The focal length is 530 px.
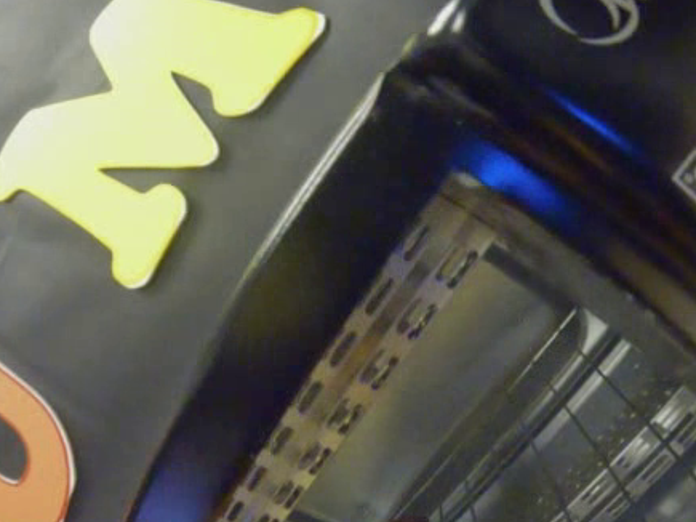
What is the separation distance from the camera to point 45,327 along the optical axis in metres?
0.52

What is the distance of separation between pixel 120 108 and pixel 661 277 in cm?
57.1

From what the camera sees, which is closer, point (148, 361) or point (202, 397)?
point (202, 397)

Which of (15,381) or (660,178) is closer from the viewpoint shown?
(660,178)

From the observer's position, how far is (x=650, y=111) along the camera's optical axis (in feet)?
0.18

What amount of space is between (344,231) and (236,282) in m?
0.44

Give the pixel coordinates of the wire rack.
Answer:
(610, 476)

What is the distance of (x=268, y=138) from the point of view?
0.49 metres

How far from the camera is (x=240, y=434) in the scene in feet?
0.25

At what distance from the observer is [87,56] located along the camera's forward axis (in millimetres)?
515

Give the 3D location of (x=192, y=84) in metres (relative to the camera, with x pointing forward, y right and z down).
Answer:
(0.498, -0.163, -0.219)

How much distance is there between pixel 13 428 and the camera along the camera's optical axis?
1.714 feet

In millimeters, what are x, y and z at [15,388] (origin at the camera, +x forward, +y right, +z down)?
(520, -416, 142)

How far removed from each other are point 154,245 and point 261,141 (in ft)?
0.52

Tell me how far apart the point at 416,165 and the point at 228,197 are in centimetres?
44.9

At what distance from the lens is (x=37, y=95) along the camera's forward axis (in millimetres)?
522

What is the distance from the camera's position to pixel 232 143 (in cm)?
49.2

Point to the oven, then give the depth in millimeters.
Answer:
(658, 90), 53 millimeters

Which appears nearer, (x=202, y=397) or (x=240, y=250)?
(x=202, y=397)
